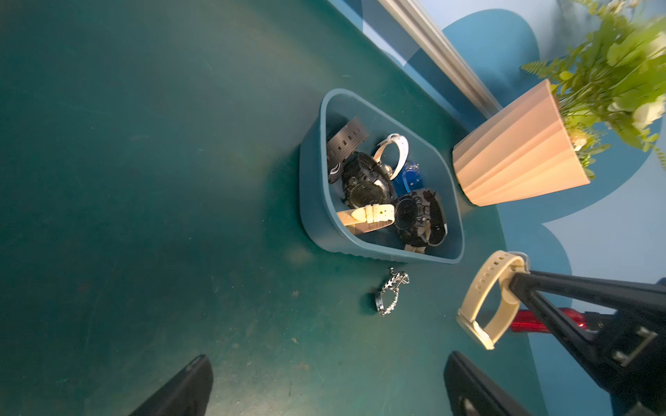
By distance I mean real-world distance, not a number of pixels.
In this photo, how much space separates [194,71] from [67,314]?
19.9 centimetres

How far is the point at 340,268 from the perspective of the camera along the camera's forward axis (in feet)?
0.856

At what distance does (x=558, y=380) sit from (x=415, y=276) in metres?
0.470

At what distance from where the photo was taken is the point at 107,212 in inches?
6.12

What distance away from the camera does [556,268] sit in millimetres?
549

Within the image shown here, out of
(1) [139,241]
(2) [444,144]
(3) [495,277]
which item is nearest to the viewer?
(1) [139,241]

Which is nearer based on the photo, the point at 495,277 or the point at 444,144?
the point at 495,277

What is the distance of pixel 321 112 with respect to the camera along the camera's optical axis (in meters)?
0.208

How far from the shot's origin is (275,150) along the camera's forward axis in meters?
0.248

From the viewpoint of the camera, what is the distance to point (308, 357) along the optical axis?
0.214 meters

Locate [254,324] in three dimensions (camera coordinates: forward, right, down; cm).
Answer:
(19.3, -6.2, 8.3)

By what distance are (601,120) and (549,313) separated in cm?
45.8

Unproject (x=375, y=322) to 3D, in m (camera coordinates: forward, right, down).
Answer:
(0.272, 0.054, 0.115)

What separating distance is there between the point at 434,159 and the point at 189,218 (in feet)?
1.068

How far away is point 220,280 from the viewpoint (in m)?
0.186

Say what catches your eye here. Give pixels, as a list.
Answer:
- small silver chain trinket [391,297]

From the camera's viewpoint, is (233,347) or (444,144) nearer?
(233,347)

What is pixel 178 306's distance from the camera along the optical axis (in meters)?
0.166
